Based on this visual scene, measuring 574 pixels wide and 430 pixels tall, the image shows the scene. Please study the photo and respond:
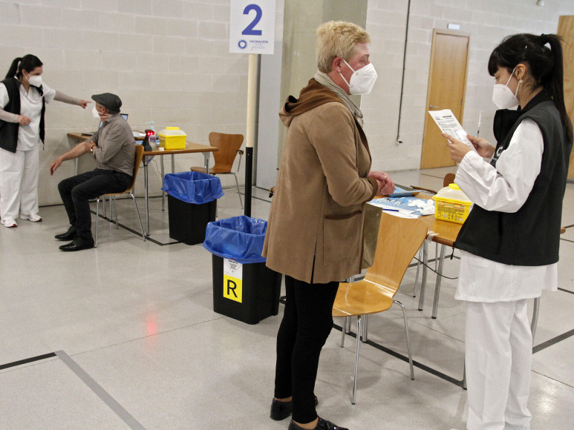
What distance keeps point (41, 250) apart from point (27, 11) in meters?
2.43

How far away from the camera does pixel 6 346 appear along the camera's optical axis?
2843 millimetres

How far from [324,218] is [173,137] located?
360 centimetres

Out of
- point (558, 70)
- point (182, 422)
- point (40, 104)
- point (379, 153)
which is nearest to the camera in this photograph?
point (558, 70)

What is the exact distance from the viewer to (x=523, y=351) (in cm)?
207

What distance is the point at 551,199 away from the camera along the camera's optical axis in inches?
74.1

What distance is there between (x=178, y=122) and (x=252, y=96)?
3090 mm

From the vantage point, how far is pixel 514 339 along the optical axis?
6.77 feet

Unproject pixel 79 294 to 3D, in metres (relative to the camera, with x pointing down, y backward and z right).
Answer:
(0.51, -3.56, -1.34)

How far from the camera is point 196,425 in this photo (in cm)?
226

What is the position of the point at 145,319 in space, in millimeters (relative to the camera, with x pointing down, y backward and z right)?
(618, -3252, -830)

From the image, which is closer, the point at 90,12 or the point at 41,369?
the point at 41,369

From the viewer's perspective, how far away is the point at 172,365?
2.75 meters

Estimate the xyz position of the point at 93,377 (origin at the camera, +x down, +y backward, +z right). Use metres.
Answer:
(0.76, -2.59, -0.91)

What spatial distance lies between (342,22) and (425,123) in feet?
24.7

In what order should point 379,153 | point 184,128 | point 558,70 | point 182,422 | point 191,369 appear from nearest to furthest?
point 558,70 → point 182,422 → point 191,369 → point 184,128 → point 379,153

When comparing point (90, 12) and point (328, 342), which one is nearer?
point (328, 342)

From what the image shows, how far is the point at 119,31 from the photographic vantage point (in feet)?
19.1

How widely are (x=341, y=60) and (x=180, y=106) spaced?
4784 mm

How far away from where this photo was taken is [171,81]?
20.7 feet

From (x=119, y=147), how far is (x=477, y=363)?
3402 millimetres

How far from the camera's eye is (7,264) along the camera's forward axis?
13.2ft

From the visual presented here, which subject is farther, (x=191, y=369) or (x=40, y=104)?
(x=40, y=104)
